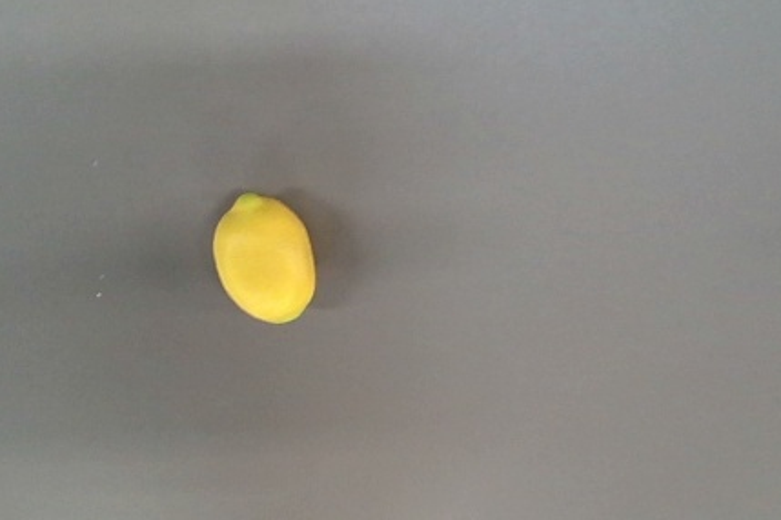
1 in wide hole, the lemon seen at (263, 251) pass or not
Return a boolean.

false

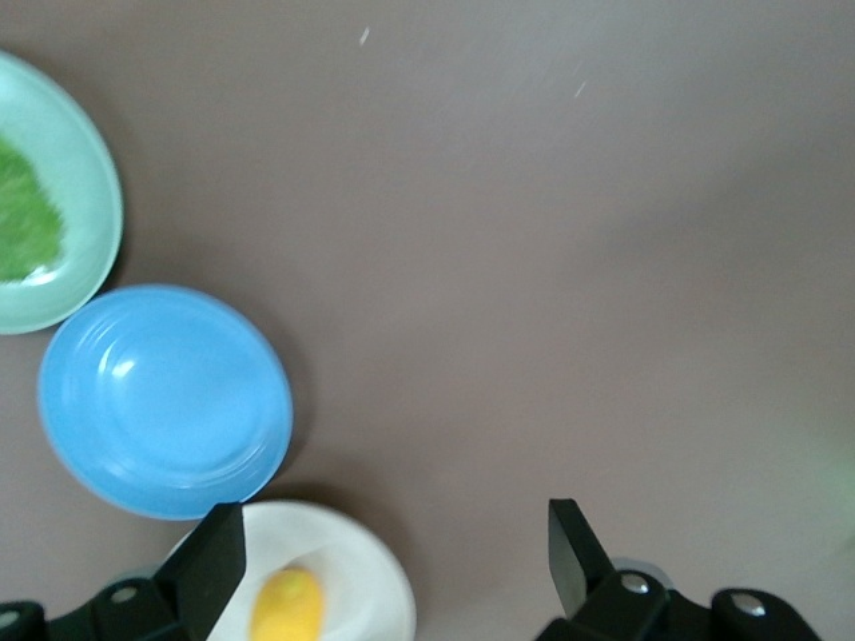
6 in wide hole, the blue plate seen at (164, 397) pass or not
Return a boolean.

false

